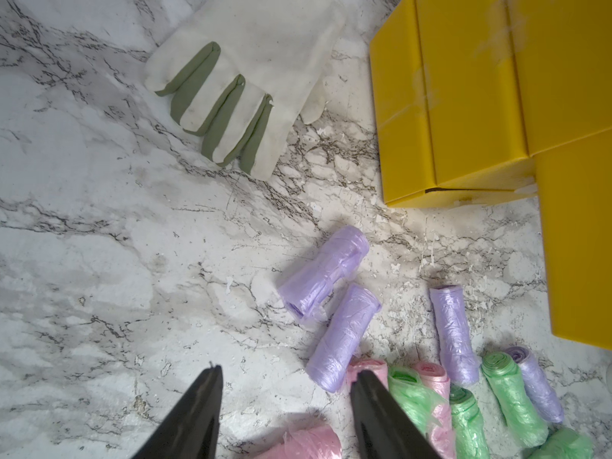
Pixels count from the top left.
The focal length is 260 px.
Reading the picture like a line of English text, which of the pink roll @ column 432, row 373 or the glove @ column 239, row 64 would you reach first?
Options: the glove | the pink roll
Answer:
the glove
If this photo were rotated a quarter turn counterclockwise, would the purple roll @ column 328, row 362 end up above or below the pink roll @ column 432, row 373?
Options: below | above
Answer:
below
